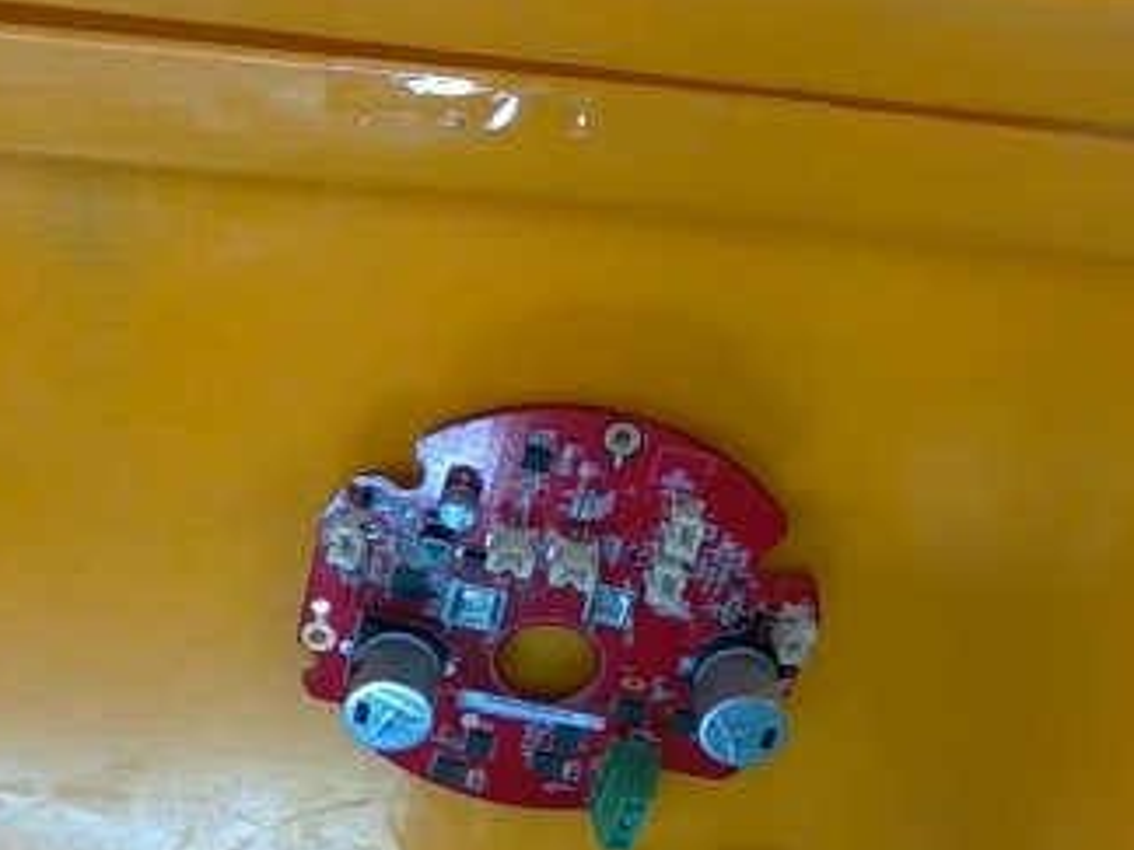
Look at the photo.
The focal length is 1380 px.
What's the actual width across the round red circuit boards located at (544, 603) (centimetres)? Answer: 9.1 centimetres
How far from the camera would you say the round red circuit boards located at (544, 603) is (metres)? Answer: 0.247 metres
